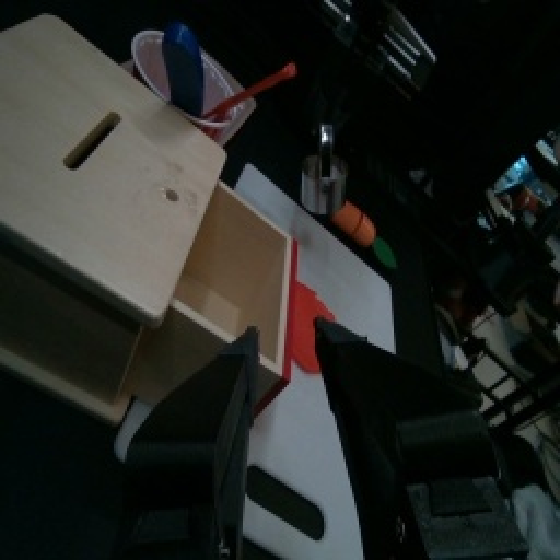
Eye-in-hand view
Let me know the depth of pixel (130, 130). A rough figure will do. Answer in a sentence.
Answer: Along the camera's viewing axis, pixel (130, 130) is 22 cm out.
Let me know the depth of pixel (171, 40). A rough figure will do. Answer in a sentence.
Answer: Along the camera's viewing axis, pixel (171, 40) is 22 cm out.
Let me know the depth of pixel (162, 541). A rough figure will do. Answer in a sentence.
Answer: Along the camera's viewing axis, pixel (162, 541) is 7 cm out.
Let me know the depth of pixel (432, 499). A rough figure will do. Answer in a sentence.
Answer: Along the camera's viewing axis, pixel (432, 499) is 7 cm out.
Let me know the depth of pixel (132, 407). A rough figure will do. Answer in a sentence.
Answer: Along the camera's viewing axis, pixel (132, 407) is 24 cm out.
